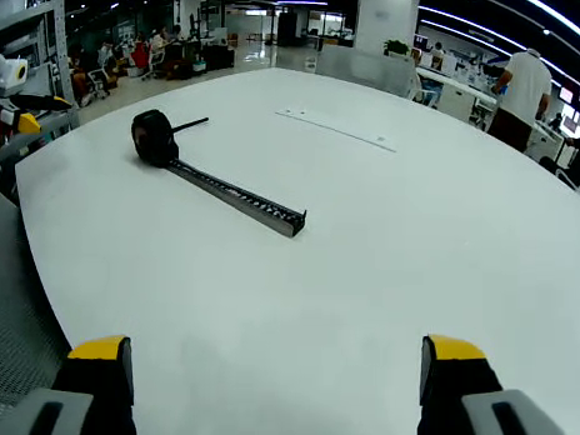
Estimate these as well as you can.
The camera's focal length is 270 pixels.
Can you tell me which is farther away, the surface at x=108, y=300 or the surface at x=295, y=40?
The surface at x=295, y=40, I'd say.
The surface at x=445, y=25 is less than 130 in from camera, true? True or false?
False.
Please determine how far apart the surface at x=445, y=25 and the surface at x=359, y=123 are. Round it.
Looks like 268 in.
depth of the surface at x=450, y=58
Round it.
It's roughly 157 in from the lens.
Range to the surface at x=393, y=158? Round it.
I'd estimate 19 in.
